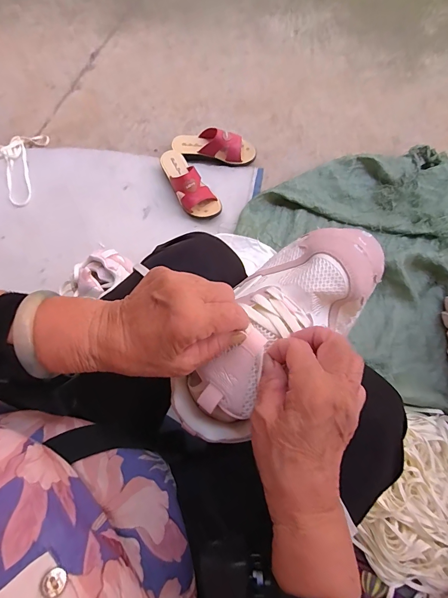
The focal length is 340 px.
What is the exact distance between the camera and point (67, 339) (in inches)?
9.38

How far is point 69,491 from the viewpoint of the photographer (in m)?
0.232

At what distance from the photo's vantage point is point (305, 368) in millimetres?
231

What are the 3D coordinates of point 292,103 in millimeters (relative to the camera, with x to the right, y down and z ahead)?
(202, -573, 1004)

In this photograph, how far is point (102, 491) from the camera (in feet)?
0.878

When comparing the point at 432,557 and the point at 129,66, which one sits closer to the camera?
the point at 432,557

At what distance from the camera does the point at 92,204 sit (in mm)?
932

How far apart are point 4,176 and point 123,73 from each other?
0.485 metres

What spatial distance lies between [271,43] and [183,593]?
1.344 metres

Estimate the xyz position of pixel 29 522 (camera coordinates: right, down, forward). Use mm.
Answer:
(-108, 124, 189)

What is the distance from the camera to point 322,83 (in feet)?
3.392

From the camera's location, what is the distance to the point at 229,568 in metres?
0.213

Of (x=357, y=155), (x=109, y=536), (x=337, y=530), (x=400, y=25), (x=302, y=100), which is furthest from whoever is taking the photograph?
(x=400, y=25)

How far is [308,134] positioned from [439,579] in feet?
3.474

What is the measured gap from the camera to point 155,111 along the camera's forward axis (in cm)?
103.0

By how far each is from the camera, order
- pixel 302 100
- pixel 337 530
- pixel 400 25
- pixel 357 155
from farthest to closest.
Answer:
pixel 400 25 → pixel 302 100 → pixel 357 155 → pixel 337 530

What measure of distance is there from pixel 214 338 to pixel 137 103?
3.382 feet

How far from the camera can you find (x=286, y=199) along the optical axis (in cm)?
88.4

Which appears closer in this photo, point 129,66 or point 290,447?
point 290,447

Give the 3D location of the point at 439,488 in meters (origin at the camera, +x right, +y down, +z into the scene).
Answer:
(0.413, 0.364, 0.656)

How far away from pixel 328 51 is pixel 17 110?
1.000 meters

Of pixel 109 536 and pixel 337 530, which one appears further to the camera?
pixel 109 536

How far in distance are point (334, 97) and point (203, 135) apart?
431 mm
